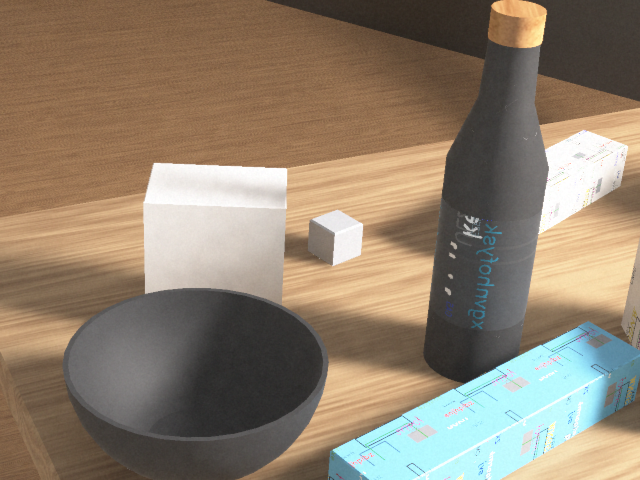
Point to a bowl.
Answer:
[195,382]

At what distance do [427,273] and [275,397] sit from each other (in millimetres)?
205

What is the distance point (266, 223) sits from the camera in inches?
28.70

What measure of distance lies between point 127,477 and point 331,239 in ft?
0.86

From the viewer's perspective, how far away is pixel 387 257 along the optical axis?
2.854 feet

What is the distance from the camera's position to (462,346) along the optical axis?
0.73m

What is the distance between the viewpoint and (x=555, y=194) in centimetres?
90.8

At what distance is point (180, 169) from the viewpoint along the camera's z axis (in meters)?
0.76

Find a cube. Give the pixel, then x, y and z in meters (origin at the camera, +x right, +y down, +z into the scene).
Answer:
(335,237), at (0.011, -0.002, 0.841)

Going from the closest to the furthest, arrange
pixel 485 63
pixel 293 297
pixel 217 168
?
pixel 485 63, pixel 217 168, pixel 293 297

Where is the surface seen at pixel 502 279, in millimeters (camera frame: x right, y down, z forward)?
(107, 23, 702)

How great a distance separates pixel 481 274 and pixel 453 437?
0.362 ft

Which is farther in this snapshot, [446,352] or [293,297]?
[293,297]

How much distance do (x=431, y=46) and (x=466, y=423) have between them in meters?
3.29

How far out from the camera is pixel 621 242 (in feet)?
2.98

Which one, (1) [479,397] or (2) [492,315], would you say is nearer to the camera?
(1) [479,397]

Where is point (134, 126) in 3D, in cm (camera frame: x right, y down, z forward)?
(-49.4, -30.2, 317.6)

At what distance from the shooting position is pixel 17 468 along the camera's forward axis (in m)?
1.97

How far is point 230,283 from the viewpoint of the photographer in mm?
750
